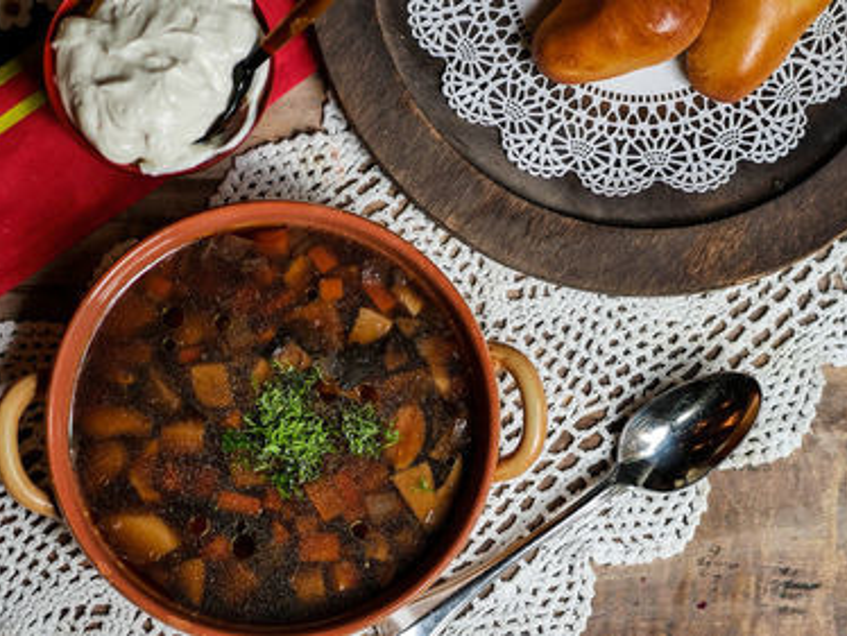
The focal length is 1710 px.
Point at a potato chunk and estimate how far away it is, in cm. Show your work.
Position in the image: (141, 537)
Endpoints: (105, 523), (177, 546)
Span in the image = √((177 - 105)² + (546 - 523)²) = 76 px
Actual span ≈ 2.8 cm
Depth = focal length × actual span / span in the image = 1710 × 2.8 / 76 = 63.0 cm
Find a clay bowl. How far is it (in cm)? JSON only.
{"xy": [247, 220], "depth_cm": 63.0}
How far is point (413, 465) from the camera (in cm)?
65.5
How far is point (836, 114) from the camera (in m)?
0.692
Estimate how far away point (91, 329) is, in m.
0.630
